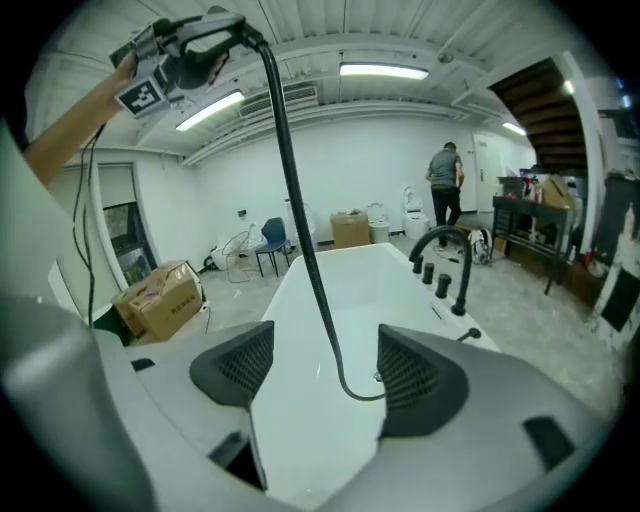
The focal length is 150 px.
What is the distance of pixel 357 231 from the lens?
2.217m

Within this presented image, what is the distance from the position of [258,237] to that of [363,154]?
257.9cm

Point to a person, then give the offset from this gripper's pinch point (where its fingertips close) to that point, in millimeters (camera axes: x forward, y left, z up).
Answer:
(442, 185), offset (1546, -1642, 996)

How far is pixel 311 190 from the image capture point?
278.0 centimetres

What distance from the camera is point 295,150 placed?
253.0 cm

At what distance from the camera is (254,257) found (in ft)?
8.416

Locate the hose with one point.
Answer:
(305, 255)

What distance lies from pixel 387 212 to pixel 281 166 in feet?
7.441

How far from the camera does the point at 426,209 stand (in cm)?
272.3

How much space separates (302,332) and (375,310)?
56.2cm

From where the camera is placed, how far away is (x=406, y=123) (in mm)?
2176

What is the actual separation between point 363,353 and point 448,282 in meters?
0.595

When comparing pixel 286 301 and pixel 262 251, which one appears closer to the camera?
pixel 286 301

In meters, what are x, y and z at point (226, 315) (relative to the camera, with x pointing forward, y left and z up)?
(1.488, 1.105, -0.702)

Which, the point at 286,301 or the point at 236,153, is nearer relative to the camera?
the point at 286,301

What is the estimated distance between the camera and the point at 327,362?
0.726 m

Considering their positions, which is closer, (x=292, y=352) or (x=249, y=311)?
(x=292, y=352)

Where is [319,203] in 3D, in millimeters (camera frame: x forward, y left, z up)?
(2851, 73, 986)

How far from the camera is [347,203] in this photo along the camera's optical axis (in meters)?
2.812
